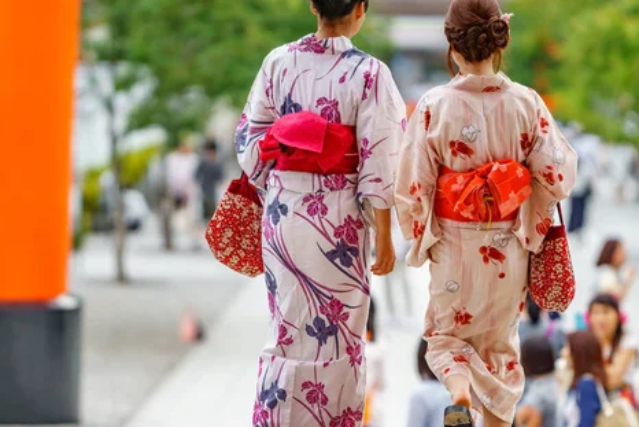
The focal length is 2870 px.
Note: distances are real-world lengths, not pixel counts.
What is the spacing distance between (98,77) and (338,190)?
88.9 ft

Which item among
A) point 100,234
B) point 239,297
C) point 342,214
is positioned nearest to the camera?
point 342,214

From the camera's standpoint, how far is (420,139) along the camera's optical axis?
379 inches

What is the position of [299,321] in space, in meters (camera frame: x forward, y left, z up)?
(9.84, 0.07, -0.37)

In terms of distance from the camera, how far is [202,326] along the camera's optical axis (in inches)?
1186

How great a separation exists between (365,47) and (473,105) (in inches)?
1417

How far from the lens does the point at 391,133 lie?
9.74 meters

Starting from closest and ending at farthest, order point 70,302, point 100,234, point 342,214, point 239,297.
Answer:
point 342,214 < point 70,302 < point 239,297 < point 100,234

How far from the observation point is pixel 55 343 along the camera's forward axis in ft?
62.7

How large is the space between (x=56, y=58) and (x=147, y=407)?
4.19 meters

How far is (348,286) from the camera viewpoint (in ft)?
32.3

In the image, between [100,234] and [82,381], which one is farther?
[100,234]

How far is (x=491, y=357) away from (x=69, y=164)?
9989 mm

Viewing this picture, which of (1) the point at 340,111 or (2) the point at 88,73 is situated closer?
(1) the point at 340,111

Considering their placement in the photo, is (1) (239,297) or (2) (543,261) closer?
(2) (543,261)

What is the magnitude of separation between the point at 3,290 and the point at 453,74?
950 cm

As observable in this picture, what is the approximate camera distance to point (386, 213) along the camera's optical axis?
32.0 feet

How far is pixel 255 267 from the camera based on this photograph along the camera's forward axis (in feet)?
34.2

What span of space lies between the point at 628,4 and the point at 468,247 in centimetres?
2970

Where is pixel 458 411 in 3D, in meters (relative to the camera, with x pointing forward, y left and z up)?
(9.31, -0.45, -0.64)

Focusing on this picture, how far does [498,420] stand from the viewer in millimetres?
9886

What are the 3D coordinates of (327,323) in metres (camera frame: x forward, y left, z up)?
(9.81, -0.03, -0.38)

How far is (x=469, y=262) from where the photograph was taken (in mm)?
9664
